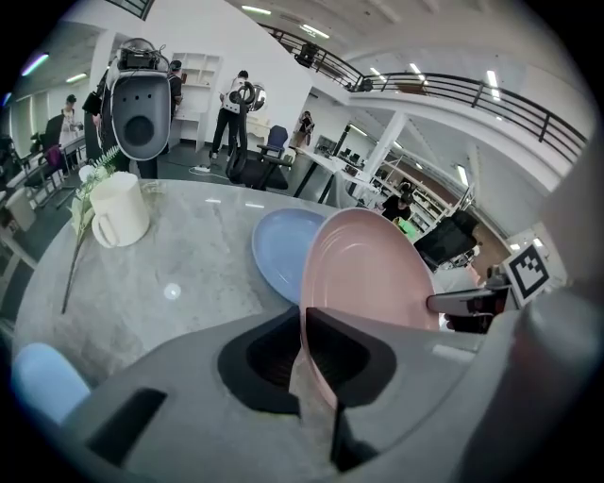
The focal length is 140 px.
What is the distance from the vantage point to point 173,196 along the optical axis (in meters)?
0.260

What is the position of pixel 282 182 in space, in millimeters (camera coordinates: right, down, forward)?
(-184, -525, 1316)

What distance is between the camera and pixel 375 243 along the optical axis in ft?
0.610

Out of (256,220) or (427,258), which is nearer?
(256,220)

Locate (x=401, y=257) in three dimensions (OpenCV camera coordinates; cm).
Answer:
(15.0, 3.0, 18.9)

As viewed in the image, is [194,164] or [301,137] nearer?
[194,164]

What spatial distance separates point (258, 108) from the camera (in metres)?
2.271

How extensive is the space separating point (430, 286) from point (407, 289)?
3.6cm

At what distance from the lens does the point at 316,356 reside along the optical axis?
0.082 meters

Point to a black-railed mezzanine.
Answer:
[491,93]

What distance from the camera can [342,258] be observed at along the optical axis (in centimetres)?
15.6

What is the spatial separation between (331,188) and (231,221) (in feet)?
2.193

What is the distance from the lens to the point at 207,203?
0.291 m

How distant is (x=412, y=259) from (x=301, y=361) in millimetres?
215

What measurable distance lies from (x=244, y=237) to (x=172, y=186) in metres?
0.260

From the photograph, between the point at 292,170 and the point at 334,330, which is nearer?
the point at 334,330

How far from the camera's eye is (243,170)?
1144mm

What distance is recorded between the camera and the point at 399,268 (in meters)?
0.185
